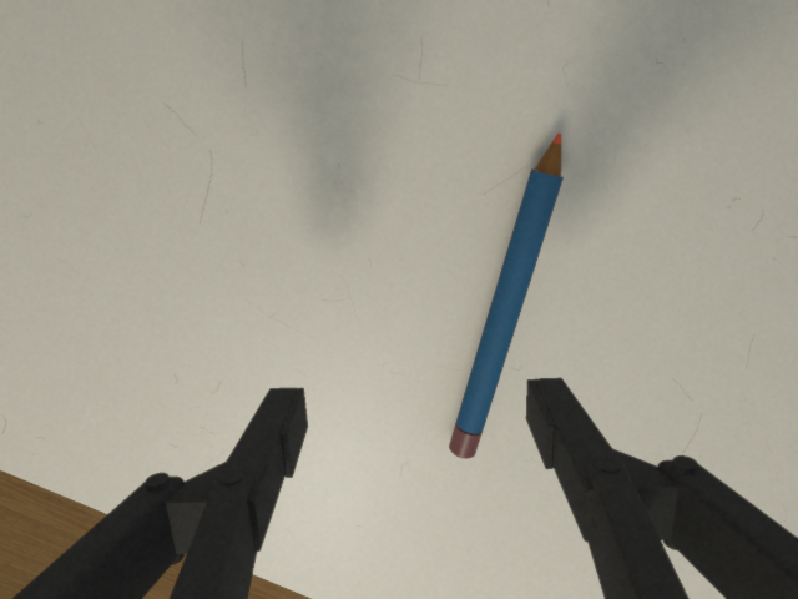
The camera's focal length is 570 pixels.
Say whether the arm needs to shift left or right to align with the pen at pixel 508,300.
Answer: Right, no doubt.
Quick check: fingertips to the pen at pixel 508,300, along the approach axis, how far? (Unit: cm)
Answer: 4.1 cm or so.
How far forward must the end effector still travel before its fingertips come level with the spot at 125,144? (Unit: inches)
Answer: Around 1.9 in forward.
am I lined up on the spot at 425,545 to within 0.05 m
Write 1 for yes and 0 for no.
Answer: 0
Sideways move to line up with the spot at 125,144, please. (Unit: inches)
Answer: 3.7 in to the left, approximately.
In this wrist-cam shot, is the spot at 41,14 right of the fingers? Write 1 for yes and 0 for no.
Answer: 0
